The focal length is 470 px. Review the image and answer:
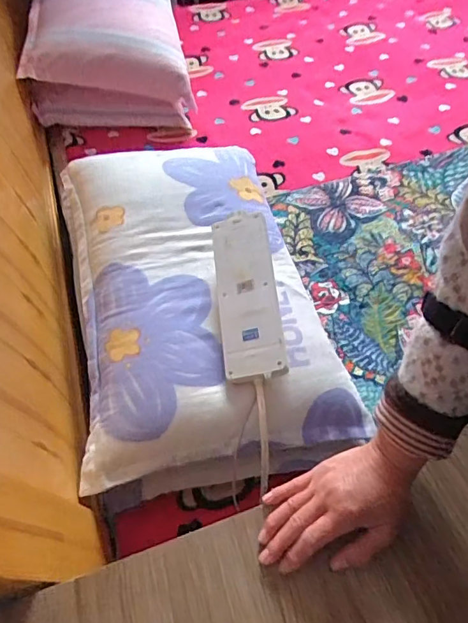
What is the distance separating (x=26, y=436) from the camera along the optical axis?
1.807ft

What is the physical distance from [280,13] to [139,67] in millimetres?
1005

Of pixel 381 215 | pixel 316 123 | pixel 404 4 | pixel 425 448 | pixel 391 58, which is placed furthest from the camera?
pixel 404 4

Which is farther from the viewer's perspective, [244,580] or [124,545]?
[124,545]

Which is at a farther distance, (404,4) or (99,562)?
(404,4)

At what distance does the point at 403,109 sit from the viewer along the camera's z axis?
1.471 metres

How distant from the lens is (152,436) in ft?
2.120

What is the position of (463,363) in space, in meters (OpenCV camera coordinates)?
(0.192, 0.043, 0.391)

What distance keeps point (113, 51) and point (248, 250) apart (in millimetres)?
787

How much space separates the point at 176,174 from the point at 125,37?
52.3 centimetres

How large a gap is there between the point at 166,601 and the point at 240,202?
28.19 inches

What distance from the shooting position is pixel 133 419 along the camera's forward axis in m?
0.657

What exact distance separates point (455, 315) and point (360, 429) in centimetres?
37.1

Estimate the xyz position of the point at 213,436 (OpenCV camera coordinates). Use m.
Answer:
(-0.029, 0.178, 0.667)

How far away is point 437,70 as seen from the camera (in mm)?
1588

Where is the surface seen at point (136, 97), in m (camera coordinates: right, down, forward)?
(-0.258, -0.563, 1.235)

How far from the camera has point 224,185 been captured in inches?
38.05

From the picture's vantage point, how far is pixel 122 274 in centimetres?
80.5

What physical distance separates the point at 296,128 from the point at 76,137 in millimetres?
642

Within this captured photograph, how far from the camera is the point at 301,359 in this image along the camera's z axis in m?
0.724

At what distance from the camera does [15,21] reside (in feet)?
3.866

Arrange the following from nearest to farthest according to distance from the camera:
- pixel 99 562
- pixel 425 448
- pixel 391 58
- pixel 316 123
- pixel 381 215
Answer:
pixel 425 448
pixel 99 562
pixel 381 215
pixel 316 123
pixel 391 58

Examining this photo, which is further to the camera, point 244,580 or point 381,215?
point 381,215
